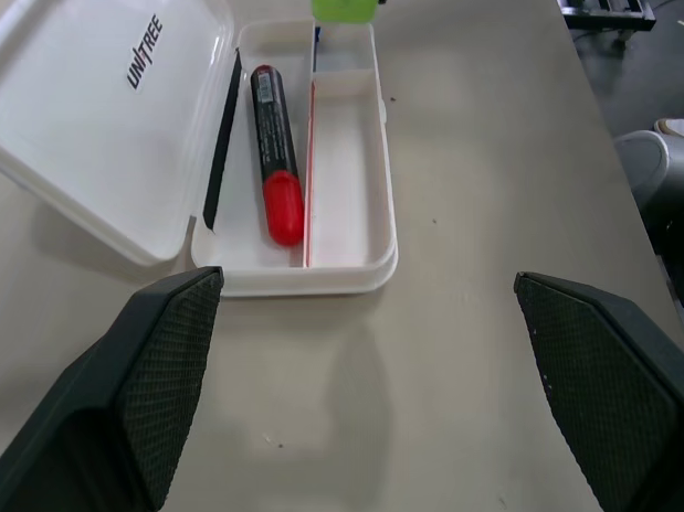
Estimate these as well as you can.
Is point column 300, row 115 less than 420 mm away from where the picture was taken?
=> Yes
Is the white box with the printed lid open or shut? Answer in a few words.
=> Open, lid folded back
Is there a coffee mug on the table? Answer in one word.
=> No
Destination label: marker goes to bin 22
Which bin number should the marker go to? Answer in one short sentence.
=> The marker should go to bin 22.
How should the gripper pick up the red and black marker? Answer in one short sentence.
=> Grip it gently across the middle of its barrel and lift it straight up.
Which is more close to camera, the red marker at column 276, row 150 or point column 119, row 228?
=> point column 119, row 228
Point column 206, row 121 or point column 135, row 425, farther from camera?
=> point column 206, row 121
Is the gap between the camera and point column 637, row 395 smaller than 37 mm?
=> No
